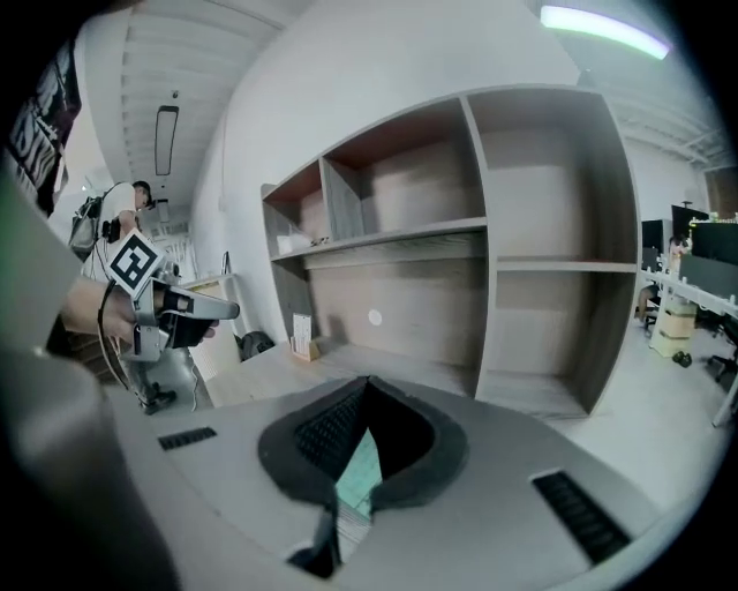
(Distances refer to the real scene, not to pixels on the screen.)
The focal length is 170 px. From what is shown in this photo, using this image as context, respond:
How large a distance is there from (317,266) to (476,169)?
538 millimetres

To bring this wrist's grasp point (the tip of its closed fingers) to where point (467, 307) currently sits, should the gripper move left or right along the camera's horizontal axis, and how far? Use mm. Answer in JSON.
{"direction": "right", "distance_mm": 238}

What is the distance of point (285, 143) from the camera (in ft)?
1.801

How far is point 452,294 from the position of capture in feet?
1.255

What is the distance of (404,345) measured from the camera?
491 millimetres

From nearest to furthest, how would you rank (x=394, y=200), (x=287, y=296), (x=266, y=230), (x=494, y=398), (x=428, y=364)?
(x=494, y=398), (x=394, y=200), (x=428, y=364), (x=266, y=230), (x=287, y=296)

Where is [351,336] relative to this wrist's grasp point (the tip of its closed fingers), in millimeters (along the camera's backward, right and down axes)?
(-497, -52, 103)

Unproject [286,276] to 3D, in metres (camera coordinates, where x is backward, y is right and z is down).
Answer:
(-0.596, -0.296, -0.058)

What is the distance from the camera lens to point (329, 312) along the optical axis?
636mm

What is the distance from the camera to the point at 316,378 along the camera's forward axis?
43.7 centimetres

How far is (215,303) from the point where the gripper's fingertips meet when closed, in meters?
0.206

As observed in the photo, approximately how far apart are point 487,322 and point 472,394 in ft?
0.616

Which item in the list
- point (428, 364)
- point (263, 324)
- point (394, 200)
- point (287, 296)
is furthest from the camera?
point (263, 324)

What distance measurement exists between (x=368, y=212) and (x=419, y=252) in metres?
0.181

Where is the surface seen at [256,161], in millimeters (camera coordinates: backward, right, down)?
(-693, -588, -696)

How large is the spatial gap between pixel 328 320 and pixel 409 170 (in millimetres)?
556

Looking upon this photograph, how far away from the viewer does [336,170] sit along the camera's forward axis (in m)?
0.364

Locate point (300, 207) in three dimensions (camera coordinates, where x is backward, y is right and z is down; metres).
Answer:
(-0.588, -0.252, -0.319)

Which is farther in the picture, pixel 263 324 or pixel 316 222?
pixel 263 324

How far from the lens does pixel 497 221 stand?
0.956 ft

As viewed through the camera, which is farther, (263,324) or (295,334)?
(263,324)

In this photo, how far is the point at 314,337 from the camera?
68.5 cm

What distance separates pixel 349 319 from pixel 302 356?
202mm

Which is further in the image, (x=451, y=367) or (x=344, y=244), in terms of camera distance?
(x=451, y=367)

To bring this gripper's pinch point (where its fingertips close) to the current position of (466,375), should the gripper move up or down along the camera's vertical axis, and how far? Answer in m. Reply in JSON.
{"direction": "down", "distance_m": 0.149}

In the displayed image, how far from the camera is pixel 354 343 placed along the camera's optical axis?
60.2 centimetres

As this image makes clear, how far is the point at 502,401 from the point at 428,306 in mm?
271
